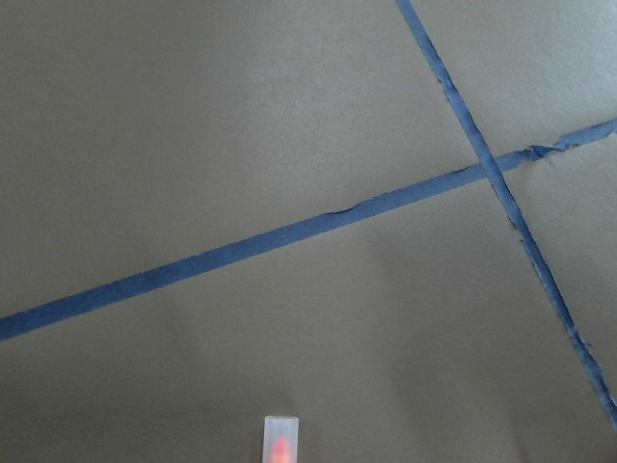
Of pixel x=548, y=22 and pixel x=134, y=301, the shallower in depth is pixel x=134, y=301.
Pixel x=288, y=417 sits 8.4 inches from the camera.
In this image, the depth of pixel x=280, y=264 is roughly 9.2 inches.
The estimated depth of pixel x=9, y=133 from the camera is 9.1 inches.
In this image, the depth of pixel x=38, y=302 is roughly 8.3 inches.
